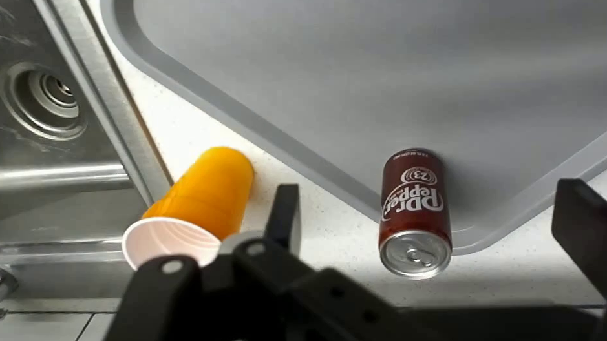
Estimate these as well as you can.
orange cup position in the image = (211, 185)
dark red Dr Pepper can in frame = yes
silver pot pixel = silver pot not visible
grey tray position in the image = (412, 36)
